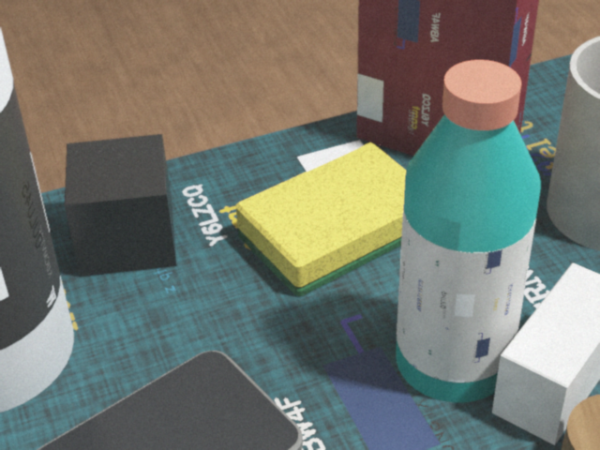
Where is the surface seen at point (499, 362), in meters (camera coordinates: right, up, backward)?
(0.093, -0.064, -0.507)

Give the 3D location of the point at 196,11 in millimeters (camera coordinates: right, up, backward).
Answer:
(-217, 446, -2275)

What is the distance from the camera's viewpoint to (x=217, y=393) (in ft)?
1.690

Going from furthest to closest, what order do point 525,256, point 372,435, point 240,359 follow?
1. point 240,359
2. point 372,435
3. point 525,256

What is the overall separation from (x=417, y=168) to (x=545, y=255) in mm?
166

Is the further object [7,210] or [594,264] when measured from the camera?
[594,264]

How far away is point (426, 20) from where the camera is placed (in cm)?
59.3

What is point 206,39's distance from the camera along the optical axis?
2.192 meters

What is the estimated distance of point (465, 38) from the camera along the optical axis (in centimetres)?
58.7

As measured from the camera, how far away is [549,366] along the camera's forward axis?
1.568ft

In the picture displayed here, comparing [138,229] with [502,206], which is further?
[138,229]

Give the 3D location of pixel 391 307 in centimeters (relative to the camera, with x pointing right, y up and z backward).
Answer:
(4.8, -4.3, -56.5)

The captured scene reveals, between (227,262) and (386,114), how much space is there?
138 millimetres

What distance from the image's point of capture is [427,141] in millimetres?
453

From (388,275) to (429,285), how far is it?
110 millimetres

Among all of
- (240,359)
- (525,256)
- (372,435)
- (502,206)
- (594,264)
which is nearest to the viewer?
(502,206)

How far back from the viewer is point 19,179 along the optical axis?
462 millimetres

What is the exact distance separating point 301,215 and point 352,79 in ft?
4.986

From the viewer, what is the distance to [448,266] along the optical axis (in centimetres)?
46.0

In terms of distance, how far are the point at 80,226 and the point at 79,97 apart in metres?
1.540

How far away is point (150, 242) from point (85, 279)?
0.042 m

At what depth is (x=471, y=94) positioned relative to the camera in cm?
42.3

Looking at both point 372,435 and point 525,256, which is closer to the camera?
point 525,256
